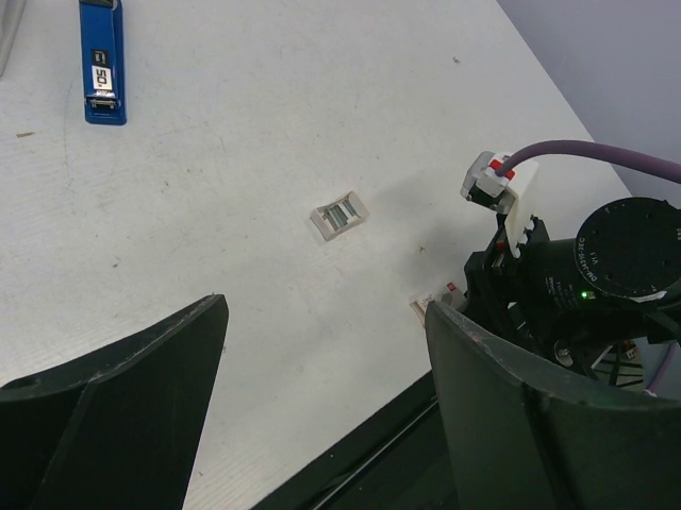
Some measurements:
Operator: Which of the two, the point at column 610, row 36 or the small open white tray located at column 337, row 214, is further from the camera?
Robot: the point at column 610, row 36
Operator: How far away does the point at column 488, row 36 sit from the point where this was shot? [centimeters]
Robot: 64.3 centimeters
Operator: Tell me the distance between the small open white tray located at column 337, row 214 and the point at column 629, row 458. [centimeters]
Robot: 38.3 centimeters
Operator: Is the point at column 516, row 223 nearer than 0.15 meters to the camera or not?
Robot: no
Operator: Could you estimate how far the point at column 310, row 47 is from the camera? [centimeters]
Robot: 49.0 centimeters
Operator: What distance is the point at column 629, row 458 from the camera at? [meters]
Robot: 0.048 meters
